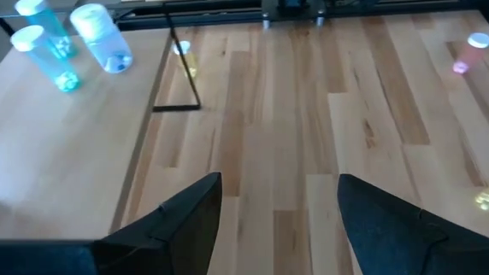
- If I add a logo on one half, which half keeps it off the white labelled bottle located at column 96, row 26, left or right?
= right
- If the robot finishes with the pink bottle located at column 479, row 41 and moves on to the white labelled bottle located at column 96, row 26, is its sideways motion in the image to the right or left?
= left
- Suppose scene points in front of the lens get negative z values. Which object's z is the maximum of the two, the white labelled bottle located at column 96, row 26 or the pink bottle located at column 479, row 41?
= the white labelled bottle
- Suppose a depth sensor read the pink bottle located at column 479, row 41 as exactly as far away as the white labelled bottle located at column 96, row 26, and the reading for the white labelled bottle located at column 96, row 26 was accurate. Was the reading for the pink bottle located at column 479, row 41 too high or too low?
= too low
